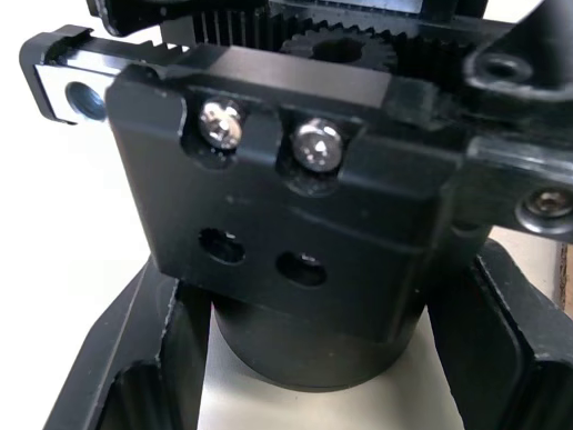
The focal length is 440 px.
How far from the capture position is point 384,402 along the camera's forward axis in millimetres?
88

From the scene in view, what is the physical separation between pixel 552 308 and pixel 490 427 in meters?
0.020

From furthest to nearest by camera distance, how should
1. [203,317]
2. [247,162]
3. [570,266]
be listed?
[570,266]
[203,317]
[247,162]

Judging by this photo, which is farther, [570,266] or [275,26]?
[570,266]

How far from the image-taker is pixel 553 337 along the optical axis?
59 millimetres

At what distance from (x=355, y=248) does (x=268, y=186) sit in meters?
0.012

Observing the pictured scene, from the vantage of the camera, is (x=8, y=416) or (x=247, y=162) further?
(x=8, y=416)

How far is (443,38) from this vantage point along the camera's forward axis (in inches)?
2.45

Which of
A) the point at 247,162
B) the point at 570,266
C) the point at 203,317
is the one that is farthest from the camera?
the point at 570,266

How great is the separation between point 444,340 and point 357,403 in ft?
0.079

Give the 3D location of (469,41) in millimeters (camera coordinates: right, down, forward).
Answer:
(26, -25, 62)

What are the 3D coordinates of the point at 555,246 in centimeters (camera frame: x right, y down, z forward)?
(7.1, 0.8, 11.6)

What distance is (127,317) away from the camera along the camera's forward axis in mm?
64

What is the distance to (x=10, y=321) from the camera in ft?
0.325

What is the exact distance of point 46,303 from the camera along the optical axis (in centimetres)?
10.2

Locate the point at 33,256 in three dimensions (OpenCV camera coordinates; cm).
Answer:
(-6.5, 1.1, 11.2)

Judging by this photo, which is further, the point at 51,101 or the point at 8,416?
the point at 8,416

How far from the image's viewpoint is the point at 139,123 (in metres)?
0.048

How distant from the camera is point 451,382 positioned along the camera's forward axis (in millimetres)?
74

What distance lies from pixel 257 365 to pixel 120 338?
1.17 inches

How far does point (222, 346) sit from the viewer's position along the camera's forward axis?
0.095m

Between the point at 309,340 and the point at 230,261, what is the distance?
0.023 metres

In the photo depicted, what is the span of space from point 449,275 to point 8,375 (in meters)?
0.090
